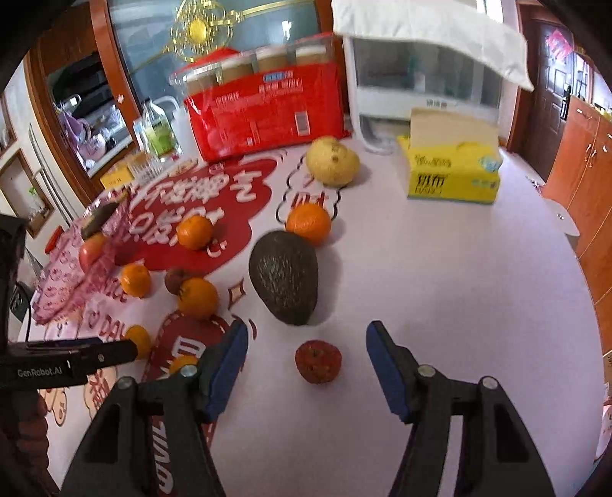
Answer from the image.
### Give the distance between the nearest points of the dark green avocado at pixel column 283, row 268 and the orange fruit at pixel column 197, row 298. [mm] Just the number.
39

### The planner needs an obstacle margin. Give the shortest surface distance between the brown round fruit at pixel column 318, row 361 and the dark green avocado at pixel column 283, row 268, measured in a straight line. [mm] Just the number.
18

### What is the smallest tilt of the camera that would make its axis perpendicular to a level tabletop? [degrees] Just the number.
42

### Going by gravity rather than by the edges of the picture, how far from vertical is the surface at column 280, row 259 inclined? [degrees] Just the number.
75

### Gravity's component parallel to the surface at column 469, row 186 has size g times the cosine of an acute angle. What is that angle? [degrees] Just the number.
1

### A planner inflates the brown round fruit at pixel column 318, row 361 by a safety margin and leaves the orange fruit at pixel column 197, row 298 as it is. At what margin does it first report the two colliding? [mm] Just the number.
86

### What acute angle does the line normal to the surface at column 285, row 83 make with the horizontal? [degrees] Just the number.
6

